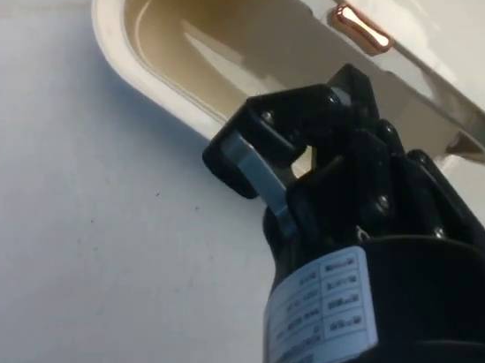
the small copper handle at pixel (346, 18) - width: 1.6 centimetres
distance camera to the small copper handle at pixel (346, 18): 34.2 centimetres
